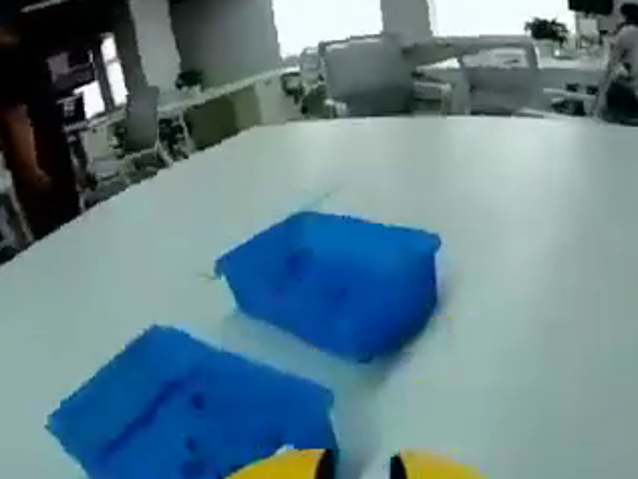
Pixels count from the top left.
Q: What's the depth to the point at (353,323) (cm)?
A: about 27.6 cm
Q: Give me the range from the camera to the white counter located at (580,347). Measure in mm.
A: about 256 mm
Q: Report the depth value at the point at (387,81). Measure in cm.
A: about 209.1 cm
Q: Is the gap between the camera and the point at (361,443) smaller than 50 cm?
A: yes
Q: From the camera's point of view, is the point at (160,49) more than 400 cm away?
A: yes
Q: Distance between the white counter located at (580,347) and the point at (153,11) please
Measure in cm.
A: about 657.8 cm
